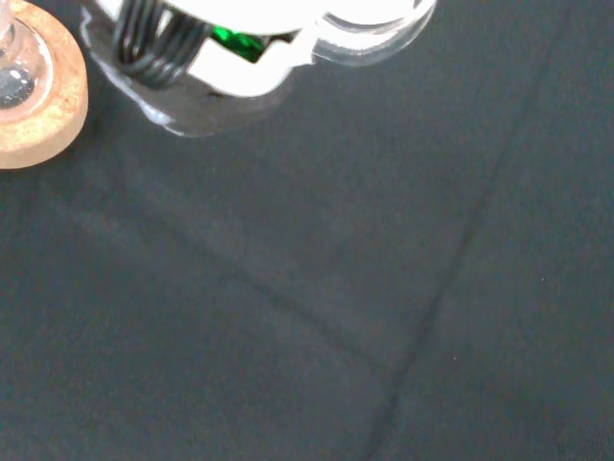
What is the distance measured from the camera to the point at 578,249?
16.14 inches

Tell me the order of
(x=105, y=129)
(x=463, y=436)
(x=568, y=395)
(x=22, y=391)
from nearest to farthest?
(x=22, y=391)
(x=105, y=129)
(x=463, y=436)
(x=568, y=395)

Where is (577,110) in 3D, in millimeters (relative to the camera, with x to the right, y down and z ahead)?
(196, -88, 434)

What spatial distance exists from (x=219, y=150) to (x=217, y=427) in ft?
0.496

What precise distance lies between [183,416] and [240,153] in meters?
0.147

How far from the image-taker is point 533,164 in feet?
1.347

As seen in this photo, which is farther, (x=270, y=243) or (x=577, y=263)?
(x=577, y=263)

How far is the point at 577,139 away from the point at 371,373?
0.234 meters

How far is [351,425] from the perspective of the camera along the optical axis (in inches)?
12.99

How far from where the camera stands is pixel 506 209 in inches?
15.56

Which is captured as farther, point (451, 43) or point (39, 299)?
point (451, 43)

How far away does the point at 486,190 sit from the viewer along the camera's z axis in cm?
39.3

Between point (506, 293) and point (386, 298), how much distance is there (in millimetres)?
87

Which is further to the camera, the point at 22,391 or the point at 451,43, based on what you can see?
the point at 451,43

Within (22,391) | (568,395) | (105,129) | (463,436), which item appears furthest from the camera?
(568,395)

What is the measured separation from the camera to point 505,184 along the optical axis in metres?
0.399

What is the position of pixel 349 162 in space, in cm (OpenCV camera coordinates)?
(2.5, -4.3, 36.2)

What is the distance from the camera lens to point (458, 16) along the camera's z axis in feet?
1.353

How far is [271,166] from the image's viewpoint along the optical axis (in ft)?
1.126

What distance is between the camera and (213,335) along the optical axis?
1.028 feet

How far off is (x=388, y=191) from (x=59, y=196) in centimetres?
18.9

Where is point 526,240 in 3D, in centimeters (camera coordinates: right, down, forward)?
(14.5, 0.6, 39.6)

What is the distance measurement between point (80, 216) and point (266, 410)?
0.141 meters
